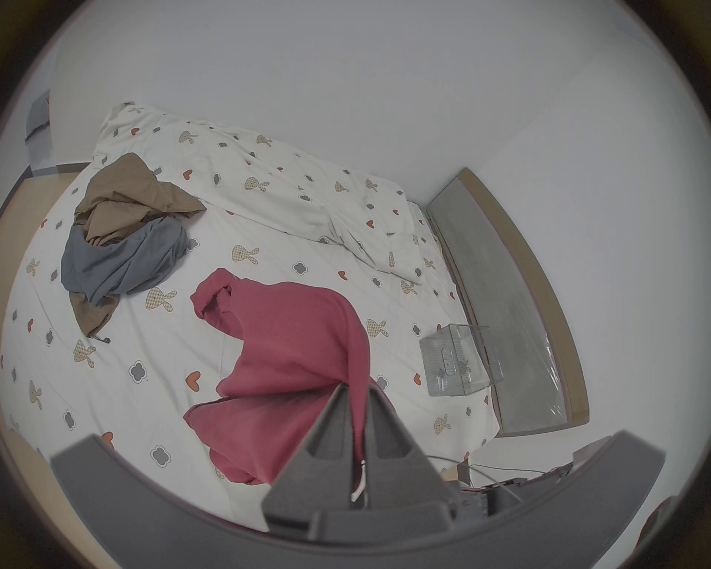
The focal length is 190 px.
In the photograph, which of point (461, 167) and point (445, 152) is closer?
point (445, 152)

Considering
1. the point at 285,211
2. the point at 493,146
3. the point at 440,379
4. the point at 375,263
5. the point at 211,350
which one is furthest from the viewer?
the point at 493,146

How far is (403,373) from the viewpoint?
57.3 cm

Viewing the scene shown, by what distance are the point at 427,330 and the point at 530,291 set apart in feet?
1.685

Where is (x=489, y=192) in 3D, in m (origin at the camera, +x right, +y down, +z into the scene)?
(0.813, -0.564, 0.948)

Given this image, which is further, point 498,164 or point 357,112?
point 498,164

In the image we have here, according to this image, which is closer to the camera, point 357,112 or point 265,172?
point 265,172

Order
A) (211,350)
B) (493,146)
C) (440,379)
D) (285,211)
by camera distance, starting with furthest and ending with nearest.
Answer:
(493,146), (285,211), (440,379), (211,350)

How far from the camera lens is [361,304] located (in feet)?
2.061

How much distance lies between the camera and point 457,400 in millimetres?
614

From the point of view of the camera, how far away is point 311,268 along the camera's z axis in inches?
23.84

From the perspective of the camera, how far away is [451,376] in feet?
1.694

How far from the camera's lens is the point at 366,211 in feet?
2.754

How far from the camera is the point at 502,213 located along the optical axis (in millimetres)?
866

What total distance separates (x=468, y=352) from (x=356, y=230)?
73.0 cm

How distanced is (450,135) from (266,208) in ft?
3.499

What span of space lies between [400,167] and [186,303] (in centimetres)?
120.1

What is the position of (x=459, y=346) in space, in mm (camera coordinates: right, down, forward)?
(457, 268, 759)

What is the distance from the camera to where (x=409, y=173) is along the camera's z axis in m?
1.065

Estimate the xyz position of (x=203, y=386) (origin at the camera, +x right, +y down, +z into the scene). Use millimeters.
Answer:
(-326, 218, 317)

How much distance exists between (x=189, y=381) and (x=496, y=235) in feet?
4.245

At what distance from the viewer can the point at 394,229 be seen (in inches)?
33.89

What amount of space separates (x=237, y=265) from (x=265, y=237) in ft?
0.458
